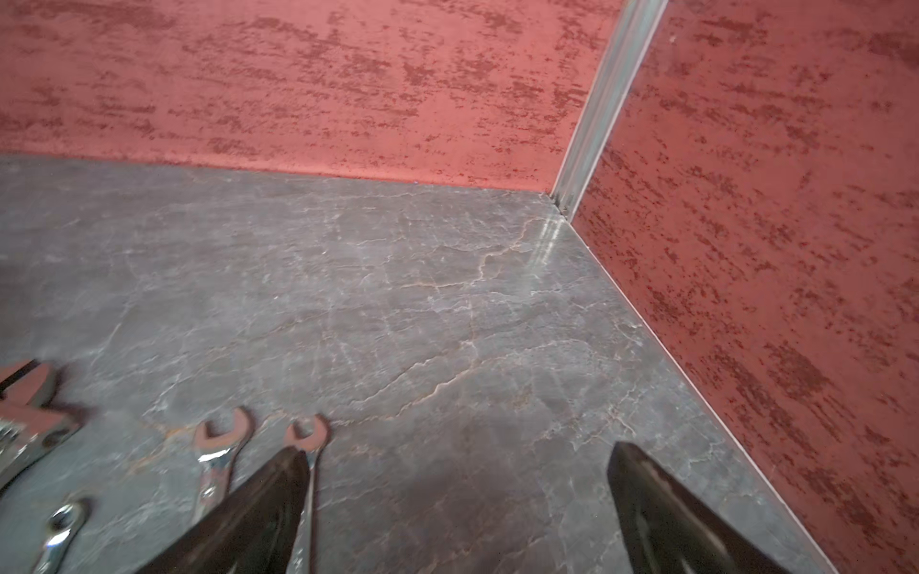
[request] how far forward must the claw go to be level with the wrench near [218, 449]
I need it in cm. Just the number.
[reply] 5.4
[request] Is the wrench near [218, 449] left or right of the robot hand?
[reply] left
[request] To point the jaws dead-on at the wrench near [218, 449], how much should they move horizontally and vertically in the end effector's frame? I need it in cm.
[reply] left: 12.8 / down: 6.5
